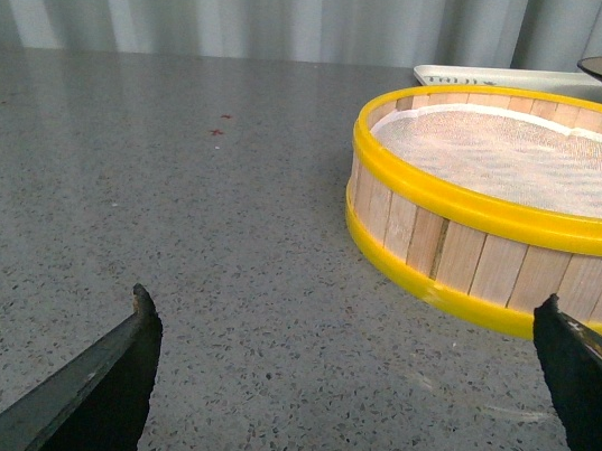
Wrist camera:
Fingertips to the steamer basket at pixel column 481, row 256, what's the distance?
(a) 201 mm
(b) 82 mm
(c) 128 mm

c

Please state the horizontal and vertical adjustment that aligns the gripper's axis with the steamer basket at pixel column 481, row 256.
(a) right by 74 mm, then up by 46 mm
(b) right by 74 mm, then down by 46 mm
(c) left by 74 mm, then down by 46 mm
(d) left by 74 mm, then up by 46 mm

b

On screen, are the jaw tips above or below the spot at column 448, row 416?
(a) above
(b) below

a

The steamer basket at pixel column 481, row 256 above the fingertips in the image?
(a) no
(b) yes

b

